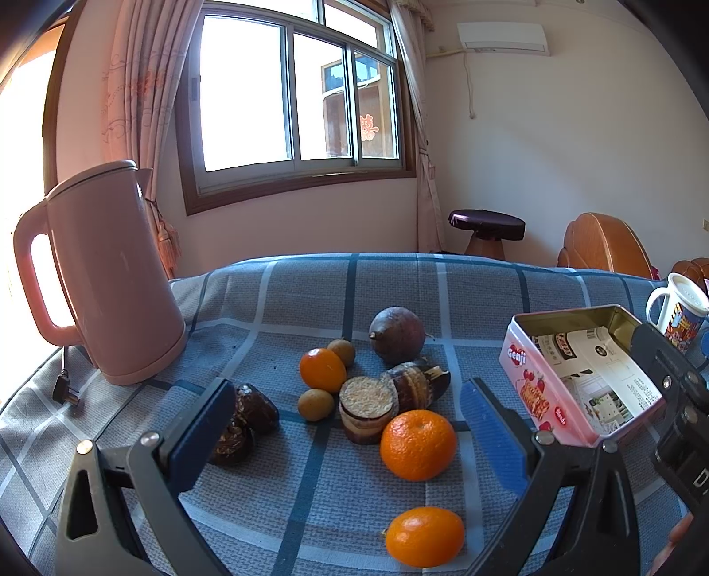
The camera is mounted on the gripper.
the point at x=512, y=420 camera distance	0.072 m
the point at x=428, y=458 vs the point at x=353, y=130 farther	The point at x=353, y=130
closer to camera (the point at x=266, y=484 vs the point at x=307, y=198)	The point at x=266, y=484
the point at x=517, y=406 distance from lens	0.182 m
